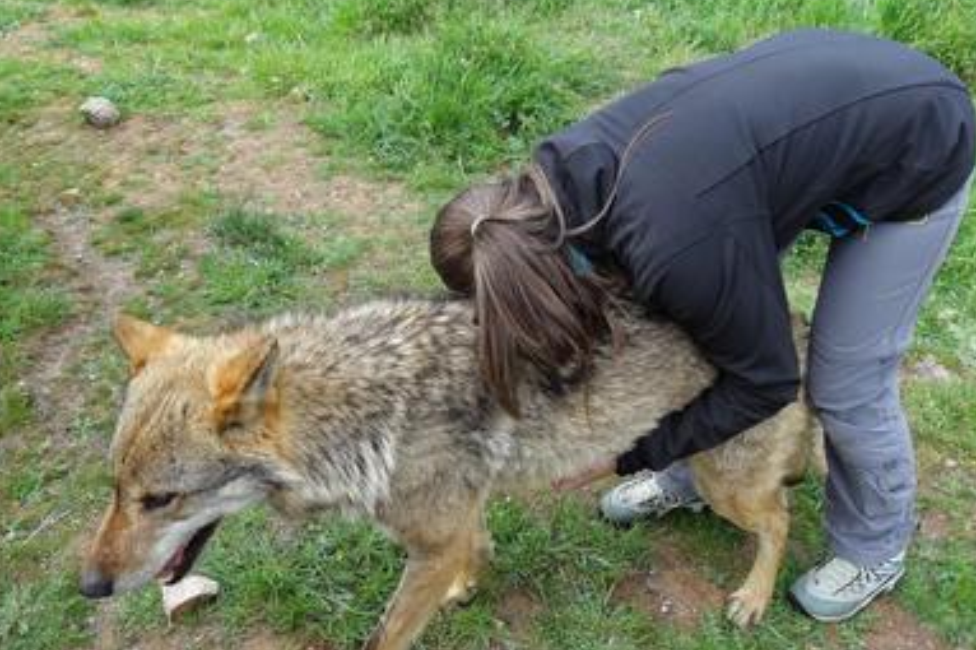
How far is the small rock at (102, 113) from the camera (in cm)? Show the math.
Edges: (78, 112), (120, 112)
True size ≈ 27.2 cm
Size in the image = 120 - 78 = 42 px
Focal length ≈ 930 px
Depth = focal length * true size / size in the image = 930 * 27.2 / 42 = 602.3 cm
